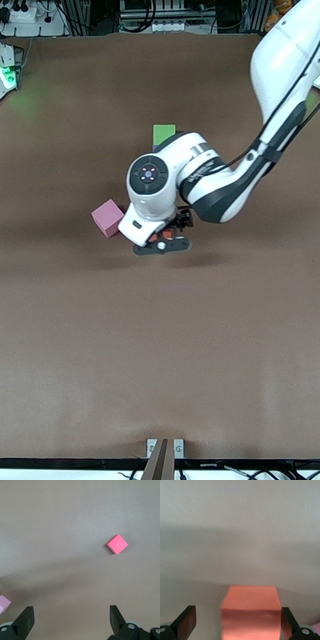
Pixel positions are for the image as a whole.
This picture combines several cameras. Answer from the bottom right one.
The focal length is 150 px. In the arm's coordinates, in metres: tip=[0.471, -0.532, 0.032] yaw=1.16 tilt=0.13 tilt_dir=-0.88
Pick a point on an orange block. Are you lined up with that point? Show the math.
Orange block: at (250, 615)
Where the gripper would land: (238, 614)
Gap right in the picture ≈ 0.014 m
Gap up in the picture ≈ 0.008 m
Picture right, in the arm's axes = (cos(yaw), sin(yaw)) = (cos(1.16), sin(1.16)) = (0.399, 0.917)
Picture up, in the arm's axes = (-sin(yaw), cos(yaw)) = (-0.917, 0.399)
Move = gap right × picture right + gap up × picture up = 0.014 × (0.399, 0.917) + 0.008 × (-0.917, 0.399) = (-0.002, 0.016) m
Target = tip + move = (0.471, -0.532) + (-0.002, 0.016) = (0.469, -0.516) m
Distance to move = √((-0.002)² + 0.016²) = 0.016 m
Lined up (within 0.02 m)? 0.016 < 0.02, so yes
